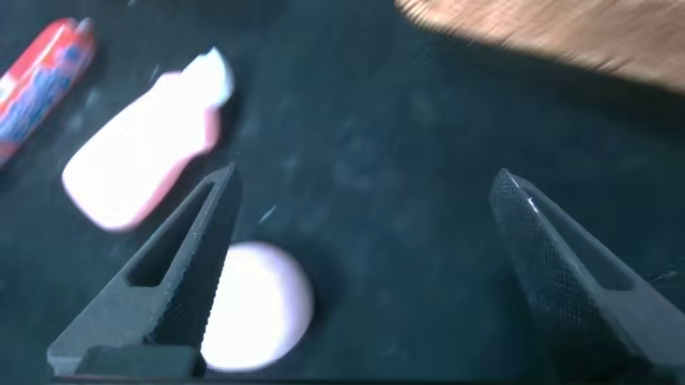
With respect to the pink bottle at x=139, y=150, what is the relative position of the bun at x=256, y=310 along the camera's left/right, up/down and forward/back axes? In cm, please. Right: 7.5 centimeters / down: 8.5 centimeters / back: 2.7 centimeters
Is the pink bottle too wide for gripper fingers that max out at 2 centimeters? Yes
